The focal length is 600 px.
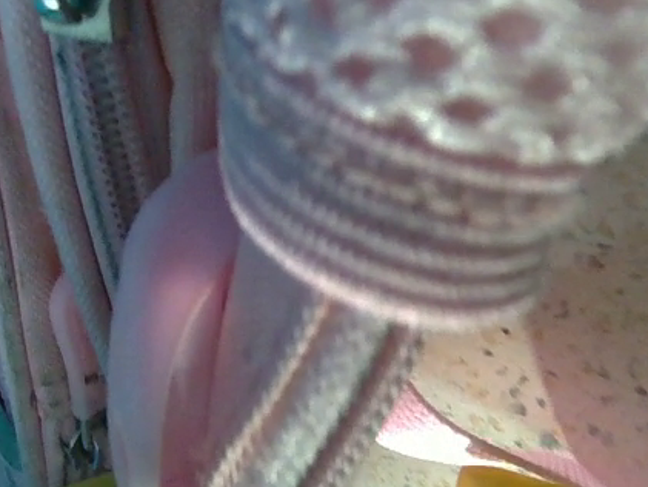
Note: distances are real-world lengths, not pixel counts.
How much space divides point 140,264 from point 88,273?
27mm

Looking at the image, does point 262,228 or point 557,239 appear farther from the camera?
point 557,239

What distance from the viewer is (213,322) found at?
0.215ft

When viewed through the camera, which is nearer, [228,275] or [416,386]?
[228,275]

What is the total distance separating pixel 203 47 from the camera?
3.17 inches

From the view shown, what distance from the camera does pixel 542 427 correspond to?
0.104 m

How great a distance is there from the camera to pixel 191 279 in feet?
0.213

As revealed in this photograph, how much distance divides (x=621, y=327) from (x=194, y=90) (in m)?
0.070

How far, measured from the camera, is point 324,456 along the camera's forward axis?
0.201 feet

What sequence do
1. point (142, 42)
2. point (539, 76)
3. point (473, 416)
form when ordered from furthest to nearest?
point (473, 416), point (142, 42), point (539, 76)

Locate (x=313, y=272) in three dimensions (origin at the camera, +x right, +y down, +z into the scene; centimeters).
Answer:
(-0.1, 0.3, 5.6)

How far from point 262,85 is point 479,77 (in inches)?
0.75

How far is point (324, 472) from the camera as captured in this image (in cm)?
6.2

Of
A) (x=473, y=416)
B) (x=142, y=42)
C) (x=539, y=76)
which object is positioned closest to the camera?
(x=539, y=76)

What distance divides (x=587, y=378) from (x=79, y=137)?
0.277 ft

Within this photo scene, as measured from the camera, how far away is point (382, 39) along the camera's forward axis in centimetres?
5.0

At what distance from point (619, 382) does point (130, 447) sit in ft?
0.236

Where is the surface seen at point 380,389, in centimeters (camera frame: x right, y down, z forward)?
(0.6, 1.5, 6.0)

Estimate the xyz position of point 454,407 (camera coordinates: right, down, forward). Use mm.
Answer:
(25, 32, 117)

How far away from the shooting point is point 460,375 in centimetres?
11.3

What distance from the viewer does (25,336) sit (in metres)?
0.102

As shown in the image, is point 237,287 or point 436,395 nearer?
point 237,287
